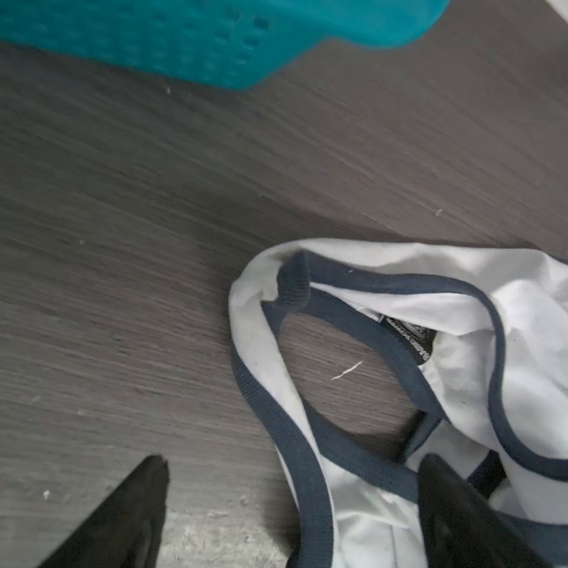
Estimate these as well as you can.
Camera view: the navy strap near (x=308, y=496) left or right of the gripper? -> right
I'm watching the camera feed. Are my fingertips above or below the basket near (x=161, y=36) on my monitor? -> Below.
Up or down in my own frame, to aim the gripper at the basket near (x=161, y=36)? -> up
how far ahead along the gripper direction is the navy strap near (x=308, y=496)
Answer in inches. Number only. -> 1.5
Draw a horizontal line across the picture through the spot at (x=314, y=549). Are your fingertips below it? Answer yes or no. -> No.
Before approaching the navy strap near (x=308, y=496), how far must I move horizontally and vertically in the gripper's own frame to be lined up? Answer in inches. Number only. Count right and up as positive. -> (0.5, -2.5)
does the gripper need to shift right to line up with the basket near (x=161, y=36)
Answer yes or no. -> No.
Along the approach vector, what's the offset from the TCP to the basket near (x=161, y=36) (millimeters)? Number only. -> 98
